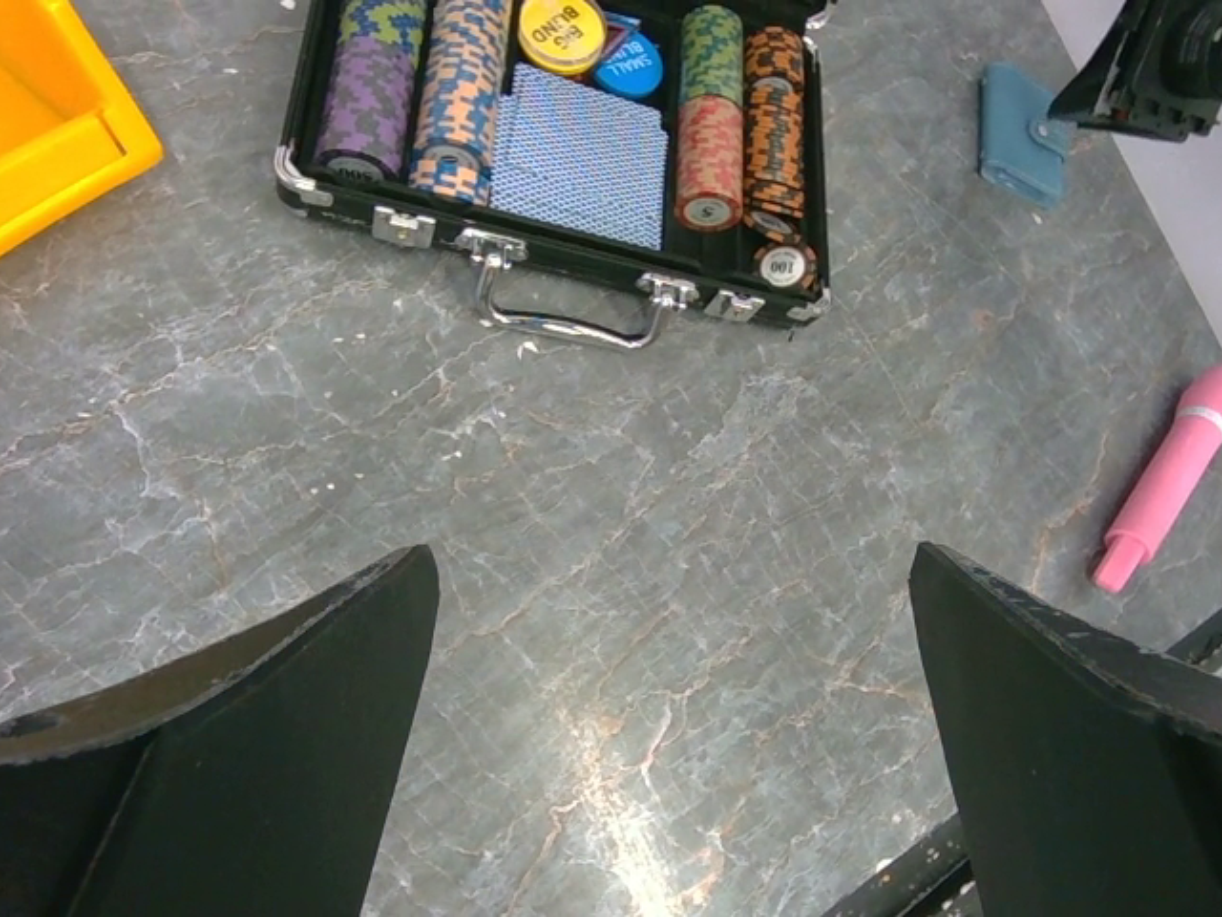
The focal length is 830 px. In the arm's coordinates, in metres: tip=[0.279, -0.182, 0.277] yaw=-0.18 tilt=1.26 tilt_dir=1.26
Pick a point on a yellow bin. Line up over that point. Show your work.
Yellow bin: at (4, 125)
Where the gripper would land: (458, 686)
Offset right in the image ≈ -0.217 m
Offset up in the image ≈ 0.226 m
Image right, in the arm's axes = (cos(yaw), sin(yaw)) = (cos(-0.18), sin(-0.18)) = (0.984, -0.179)
Image up, in the arm's axes = (-sin(yaw), cos(yaw)) = (0.179, 0.984)
Move = offset right × image right + offset up × image up = -0.217 × (0.984, -0.179) + 0.226 × (0.179, 0.984) = (-0.173, 0.261) m
Target = tip + move = (0.279, -0.182) + (-0.173, 0.261) = (0.106, 0.079) m
Distance to move = √((-0.173)² + 0.261²) = 0.313 m
Lined up already (within 0.02 m)? 0.313 ≥ 0.02, so no
